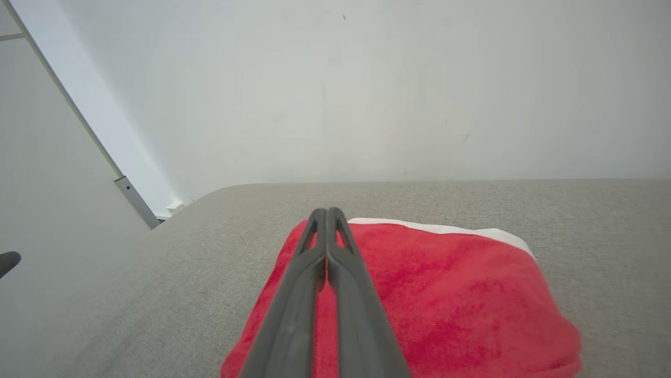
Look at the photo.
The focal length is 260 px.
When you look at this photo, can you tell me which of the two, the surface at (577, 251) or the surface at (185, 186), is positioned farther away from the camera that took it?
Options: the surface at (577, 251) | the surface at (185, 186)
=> the surface at (185, 186)
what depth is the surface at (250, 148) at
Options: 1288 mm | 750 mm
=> 750 mm
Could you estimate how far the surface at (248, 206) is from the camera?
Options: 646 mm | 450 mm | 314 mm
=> 450 mm
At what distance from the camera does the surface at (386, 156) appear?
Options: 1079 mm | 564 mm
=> 564 mm
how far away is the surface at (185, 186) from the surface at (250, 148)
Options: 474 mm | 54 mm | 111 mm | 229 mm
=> 474 mm
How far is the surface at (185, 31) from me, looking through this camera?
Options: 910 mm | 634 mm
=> 634 mm
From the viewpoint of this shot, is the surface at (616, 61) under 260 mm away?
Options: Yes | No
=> No
